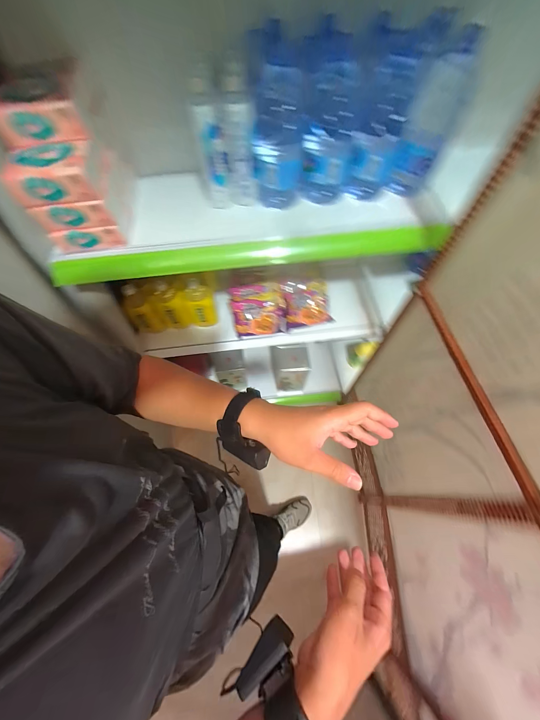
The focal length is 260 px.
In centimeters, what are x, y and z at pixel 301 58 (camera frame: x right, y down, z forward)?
(5.0, -47.9, 41.0)

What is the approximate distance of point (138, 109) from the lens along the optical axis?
2.109ft

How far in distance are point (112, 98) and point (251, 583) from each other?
1.20 meters

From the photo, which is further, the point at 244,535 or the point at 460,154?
the point at 460,154

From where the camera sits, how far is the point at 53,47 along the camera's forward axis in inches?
25.59

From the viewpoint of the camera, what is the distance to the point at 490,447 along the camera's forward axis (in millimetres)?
533

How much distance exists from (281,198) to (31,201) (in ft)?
1.61

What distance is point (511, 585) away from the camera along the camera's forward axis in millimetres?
483

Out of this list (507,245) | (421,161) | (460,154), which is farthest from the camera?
(460,154)

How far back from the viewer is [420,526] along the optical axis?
89.1cm

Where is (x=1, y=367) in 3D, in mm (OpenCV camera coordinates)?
(-210, 6, 201)

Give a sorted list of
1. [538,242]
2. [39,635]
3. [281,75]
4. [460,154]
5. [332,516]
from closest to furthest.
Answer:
[39,635] → [538,242] → [281,75] → [460,154] → [332,516]

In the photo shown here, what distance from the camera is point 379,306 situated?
1.18 metres

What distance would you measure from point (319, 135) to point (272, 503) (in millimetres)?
1486

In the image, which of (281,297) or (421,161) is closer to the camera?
(421,161)

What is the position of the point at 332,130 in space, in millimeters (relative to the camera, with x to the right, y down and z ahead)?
(132, -486, 547)

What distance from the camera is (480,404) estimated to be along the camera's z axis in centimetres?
50.0

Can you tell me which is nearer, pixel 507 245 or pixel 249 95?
pixel 507 245

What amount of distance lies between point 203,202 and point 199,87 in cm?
21.9

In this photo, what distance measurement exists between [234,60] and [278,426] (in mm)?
654

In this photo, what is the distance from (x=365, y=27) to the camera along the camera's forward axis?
1.465ft

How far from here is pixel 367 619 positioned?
0.978ft

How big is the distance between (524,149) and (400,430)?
73.2 centimetres
